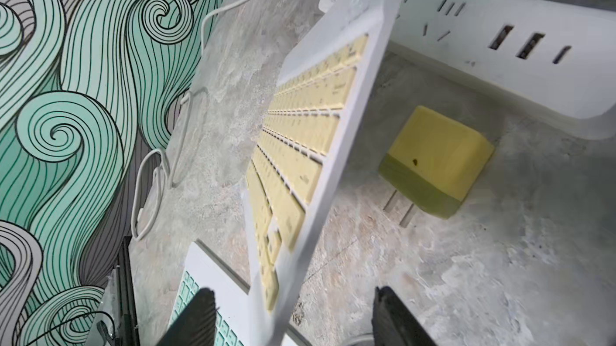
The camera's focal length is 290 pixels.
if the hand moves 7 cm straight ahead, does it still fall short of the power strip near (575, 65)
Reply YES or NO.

NO

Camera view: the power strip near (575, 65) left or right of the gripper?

Right

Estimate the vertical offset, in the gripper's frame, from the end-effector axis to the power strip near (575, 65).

Up by 5.9 cm

